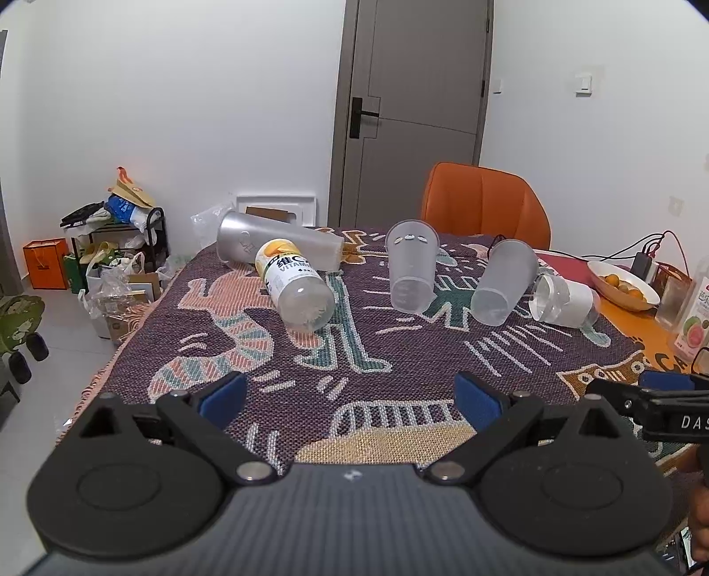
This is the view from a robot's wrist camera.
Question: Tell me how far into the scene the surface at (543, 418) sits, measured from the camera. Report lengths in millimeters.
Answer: I'd estimate 82mm.

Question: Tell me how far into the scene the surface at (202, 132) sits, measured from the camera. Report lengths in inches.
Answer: Approximately 59.6in.

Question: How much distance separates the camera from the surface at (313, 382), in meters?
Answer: I'd say 0.292m.

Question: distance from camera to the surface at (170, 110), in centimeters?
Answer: Close to 140.8cm.

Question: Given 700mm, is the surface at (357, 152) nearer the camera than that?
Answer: No

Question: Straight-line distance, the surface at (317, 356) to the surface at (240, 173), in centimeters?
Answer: Straight line: 163.4cm.

